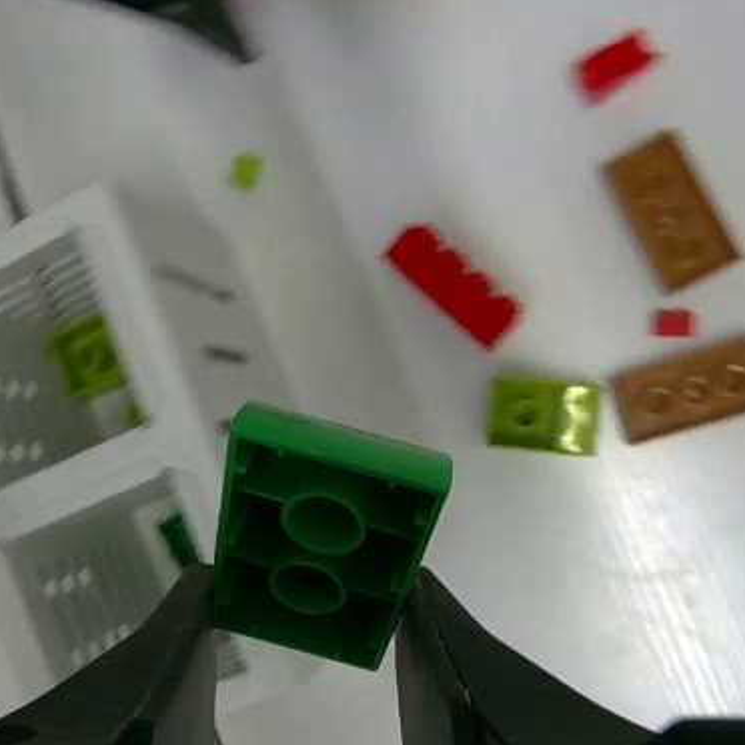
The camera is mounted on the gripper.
<question>Does the green brick at (331, 505) measure wider than 20 mm across?</question>
<answer>yes</answer>
<question>Along the viewing direction, how far away is the green brick at (331, 505), in mm?</question>
<answer>127 mm</answer>
